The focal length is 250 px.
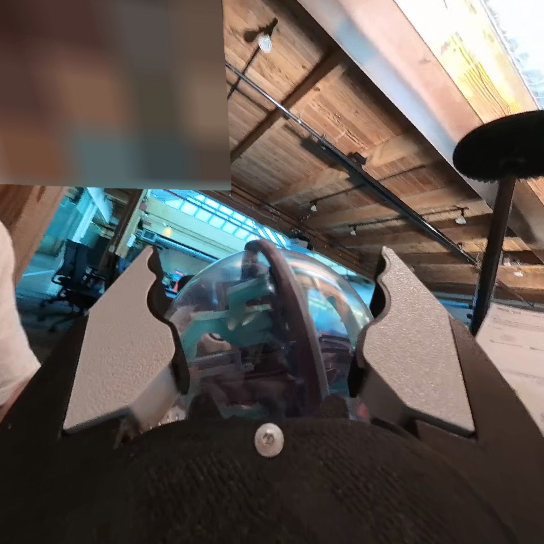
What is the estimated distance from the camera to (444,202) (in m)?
3.656

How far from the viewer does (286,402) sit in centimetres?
11.5

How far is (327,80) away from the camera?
7.724ft

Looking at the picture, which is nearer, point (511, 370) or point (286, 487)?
point (286, 487)

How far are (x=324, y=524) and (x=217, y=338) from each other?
0.326ft

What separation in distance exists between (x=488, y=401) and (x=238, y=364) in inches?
3.68

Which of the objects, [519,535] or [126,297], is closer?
[519,535]

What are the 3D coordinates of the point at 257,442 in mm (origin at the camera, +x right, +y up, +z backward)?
(-3, -34, -52)

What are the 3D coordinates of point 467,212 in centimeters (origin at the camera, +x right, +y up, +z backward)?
(310.2, 96.9, -407.2)

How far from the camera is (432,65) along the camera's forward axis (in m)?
1.697

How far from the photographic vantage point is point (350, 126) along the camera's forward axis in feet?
10.327

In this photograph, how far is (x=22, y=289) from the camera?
4005 mm

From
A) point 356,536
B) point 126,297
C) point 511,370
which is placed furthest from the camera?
point 511,370

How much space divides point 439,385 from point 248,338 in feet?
0.273

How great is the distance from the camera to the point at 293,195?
4.862m

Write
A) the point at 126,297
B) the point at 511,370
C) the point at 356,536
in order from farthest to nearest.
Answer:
the point at 511,370 > the point at 126,297 > the point at 356,536

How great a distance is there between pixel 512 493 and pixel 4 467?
9.5cm

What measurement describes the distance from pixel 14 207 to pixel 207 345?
697mm

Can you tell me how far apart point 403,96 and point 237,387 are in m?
2.046

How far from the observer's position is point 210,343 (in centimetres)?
13.3

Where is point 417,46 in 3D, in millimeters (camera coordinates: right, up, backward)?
(945, 1474, -1614)

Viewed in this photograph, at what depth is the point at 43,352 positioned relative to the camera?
89.03 inches
